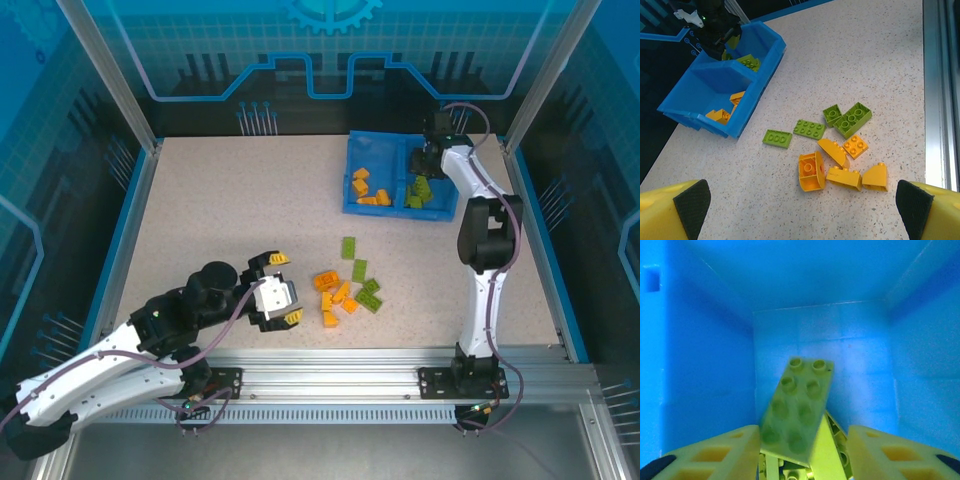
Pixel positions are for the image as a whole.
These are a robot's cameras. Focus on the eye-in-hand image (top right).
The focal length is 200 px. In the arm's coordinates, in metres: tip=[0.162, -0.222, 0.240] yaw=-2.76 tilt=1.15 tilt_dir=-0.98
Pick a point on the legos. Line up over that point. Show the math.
Legos: pixel (810, 172)
Going straight down, the gripper lands at: (874, 236)
Offset right in the image ≈ -0.075 m
Offset up in the image ≈ 0.086 m
Image right, in the arm's axes = (cos(yaw), sin(yaw)) = (cos(-2.76), sin(-2.76)) = (-0.928, -0.372)
Image up, in the arm's axes = (-sin(yaw), cos(yaw)) = (0.372, -0.928)
Move = offset right × image right + offset up × image up = -0.075 × (-0.928, -0.372) + 0.086 × (0.372, -0.928) = (0.102, -0.052) m
Goal = tip + move = (0.162, -0.222) + (0.102, -0.052) = (0.264, -0.274) m
Length of the move = √(0.102² + (-0.052)²) = 0.114 m
Lined up before moving (within 0.02 m)? 0.114 ≥ 0.02, so no
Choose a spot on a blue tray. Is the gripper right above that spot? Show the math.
Blue tray: pixel (762, 75)
Going straight down, the gripper lands at: (874, 236)
Offset right in the image ≈ -0.196 m
Offset up in the image ≈ 0.357 m
Image right, in the arm's axes = (cos(yaw), sin(yaw)) = (cos(-2.76), sin(-2.76)) = (-0.928, -0.372)
Image up, in the arm's axes = (-sin(yaw), cos(yaw)) = (0.372, -0.928)
Move = offset right × image right + offset up × image up = -0.196 × (-0.928, -0.372) + 0.357 × (0.372, -0.928) = (0.315, -0.258) m
Goal = tip + move = (0.162, -0.222) + (0.315, -0.258) = (0.477, -0.480) m
Length of the move = √(0.315² + (-0.258)²) = 0.407 m
Lined up (within 0.02 m)? 0.407 ≥ 0.02, so no
